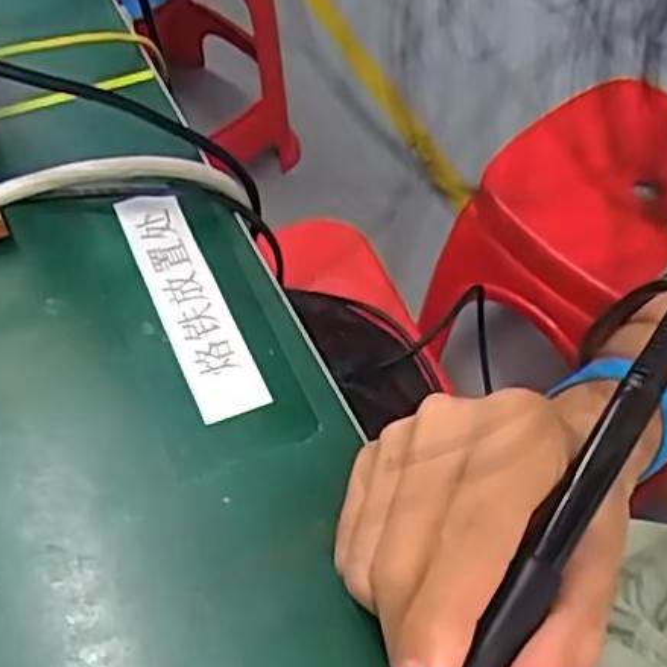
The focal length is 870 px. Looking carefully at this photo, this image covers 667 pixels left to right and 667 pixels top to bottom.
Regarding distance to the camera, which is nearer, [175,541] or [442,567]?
[442,567]

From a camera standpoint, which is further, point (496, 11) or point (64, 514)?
point (496, 11)

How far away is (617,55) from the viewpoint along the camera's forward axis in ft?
4.730

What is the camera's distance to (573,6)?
137.2 centimetres

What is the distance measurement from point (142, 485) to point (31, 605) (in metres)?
0.052

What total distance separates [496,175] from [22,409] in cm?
64.5

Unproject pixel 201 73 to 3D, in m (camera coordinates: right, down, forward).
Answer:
(-0.228, -0.441, 1.593)

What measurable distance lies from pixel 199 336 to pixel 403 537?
0.443 feet

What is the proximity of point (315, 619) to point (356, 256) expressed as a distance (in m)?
0.495

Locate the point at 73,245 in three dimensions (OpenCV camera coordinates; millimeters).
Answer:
(-105, -34, 365)

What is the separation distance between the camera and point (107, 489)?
293 mm

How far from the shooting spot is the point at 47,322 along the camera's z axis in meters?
0.335

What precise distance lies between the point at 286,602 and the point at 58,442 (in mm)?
98

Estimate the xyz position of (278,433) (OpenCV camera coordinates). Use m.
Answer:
(-0.019, 0.037, 0.309)

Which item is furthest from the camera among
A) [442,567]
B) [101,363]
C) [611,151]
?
[611,151]

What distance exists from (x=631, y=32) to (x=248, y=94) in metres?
0.655

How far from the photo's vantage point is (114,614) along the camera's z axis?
0.268 m

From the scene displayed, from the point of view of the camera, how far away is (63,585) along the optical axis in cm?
27.4

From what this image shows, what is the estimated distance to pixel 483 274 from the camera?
89.3cm

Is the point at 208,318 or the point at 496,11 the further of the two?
the point at 496,11

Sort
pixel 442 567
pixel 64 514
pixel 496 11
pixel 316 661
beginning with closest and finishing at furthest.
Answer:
pixel 442 567 < pixel 316 661 < pixel 64 514 < pixel 496 11

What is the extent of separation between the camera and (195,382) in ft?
1.059

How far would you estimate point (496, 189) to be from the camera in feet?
2.820
